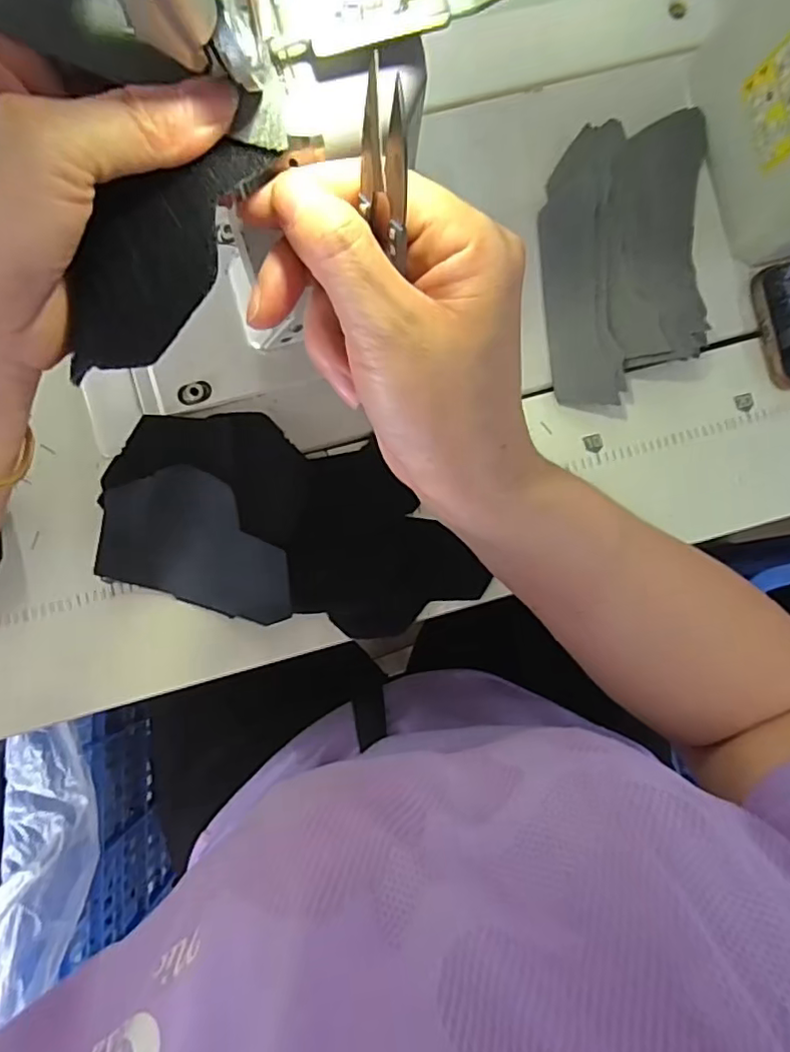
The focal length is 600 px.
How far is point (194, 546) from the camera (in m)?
0.337
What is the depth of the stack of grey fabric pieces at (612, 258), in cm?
35.5
